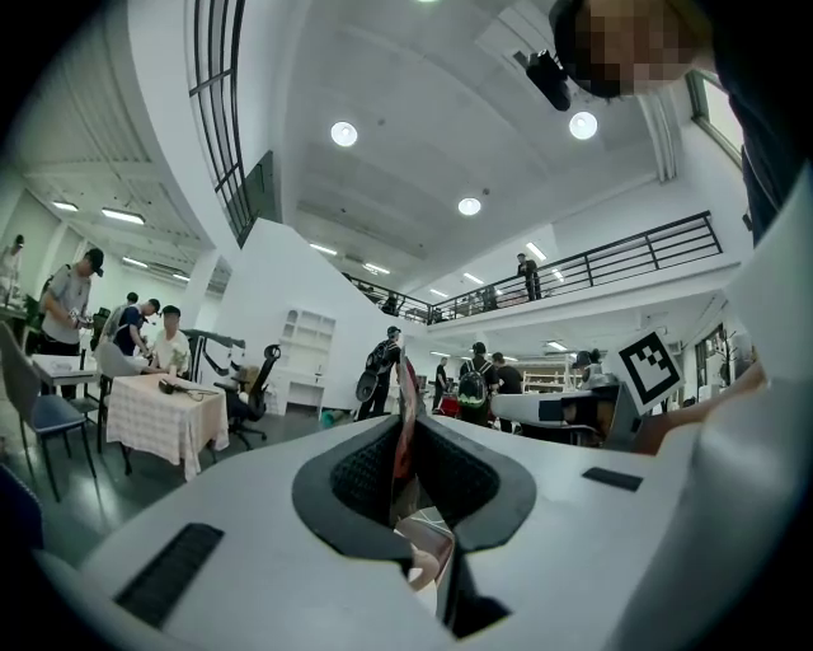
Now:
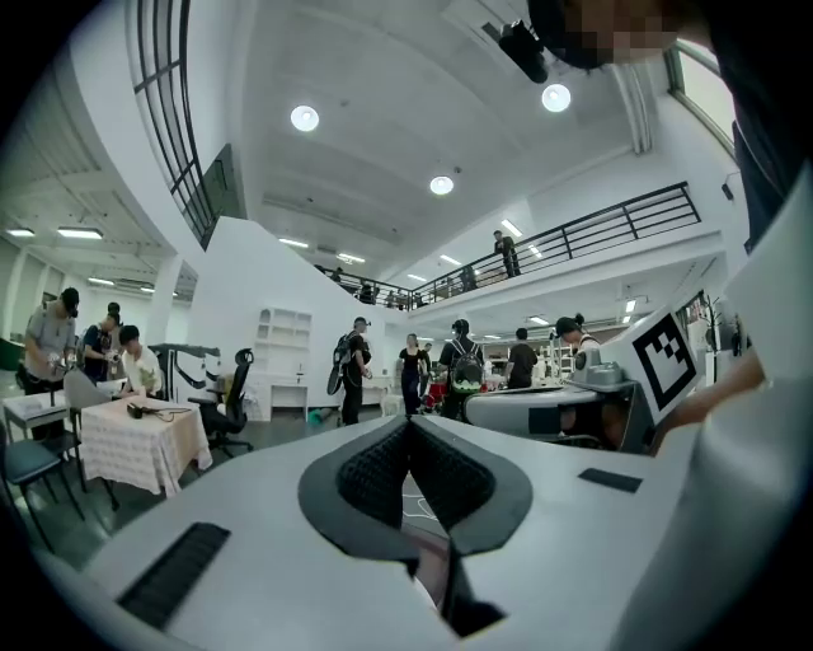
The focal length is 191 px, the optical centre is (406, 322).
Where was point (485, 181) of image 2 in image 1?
[512, 204]
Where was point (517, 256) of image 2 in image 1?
[539, 280]
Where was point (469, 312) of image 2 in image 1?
[488, 331]
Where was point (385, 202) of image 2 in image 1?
[414, 218]
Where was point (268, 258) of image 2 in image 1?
[300, 263]
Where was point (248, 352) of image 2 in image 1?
[276, 348]
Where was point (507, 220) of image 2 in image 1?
[532, 244]
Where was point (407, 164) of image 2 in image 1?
[437, 184]
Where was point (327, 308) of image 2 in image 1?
[350, 315]
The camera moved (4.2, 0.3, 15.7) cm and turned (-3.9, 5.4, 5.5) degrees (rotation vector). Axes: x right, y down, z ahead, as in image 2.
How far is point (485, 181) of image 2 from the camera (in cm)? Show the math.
Same point in image 1: (512, 204)
Lens distortion: too large to triangulate
Depth ≈ 519.4 cm
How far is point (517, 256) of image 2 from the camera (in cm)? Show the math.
Same point in image 1: (539, 280)
Lens distortion: too large to triangulate
Depth ≈ 515.8 cm
